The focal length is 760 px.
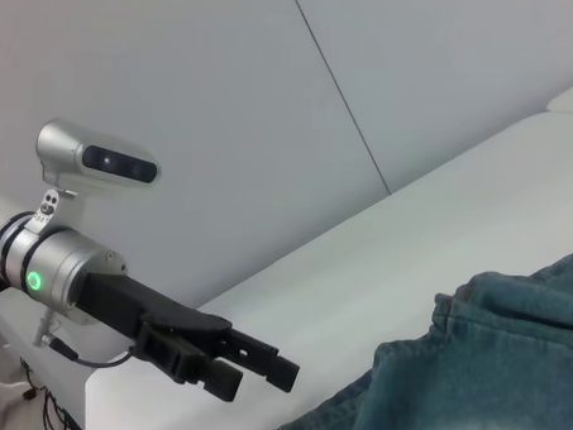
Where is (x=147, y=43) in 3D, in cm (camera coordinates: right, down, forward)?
(-14.1, -17.4, 77.7)

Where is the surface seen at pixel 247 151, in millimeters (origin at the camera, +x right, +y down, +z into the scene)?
(-43, -70, 833)

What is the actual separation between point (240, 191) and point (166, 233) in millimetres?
94

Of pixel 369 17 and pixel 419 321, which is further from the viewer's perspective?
pixel 369 17

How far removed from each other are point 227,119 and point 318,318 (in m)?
0.259

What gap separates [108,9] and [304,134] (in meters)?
0.242

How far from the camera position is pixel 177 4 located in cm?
77.4

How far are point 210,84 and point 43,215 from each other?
0.306m

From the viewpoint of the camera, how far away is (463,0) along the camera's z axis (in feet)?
2.775

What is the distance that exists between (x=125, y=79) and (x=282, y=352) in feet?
1.087

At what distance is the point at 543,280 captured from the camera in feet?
1.770

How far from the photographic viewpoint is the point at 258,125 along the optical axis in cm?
82.9

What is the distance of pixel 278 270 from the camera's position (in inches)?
32.59

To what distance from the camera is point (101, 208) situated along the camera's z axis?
2.664 ft

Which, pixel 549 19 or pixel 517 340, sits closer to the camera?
pixel 517 340

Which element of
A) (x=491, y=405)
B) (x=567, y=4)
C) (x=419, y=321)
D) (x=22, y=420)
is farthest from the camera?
(x=22, y=420)

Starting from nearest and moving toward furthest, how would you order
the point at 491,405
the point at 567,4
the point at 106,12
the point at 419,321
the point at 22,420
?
the point at 491,405 < the point at 419,321 < the point at 106,12 < the point at 567,4 < the point at 22,420

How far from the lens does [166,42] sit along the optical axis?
781mm

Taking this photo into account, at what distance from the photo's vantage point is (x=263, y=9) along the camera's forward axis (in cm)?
79.6

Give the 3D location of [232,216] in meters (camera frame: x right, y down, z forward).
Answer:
(-0.060, 0.002, 0.849)

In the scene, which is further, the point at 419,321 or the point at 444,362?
the point at 419,321

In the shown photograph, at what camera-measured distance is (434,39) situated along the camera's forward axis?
85.0 cm

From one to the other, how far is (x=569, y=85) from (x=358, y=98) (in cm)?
25.9
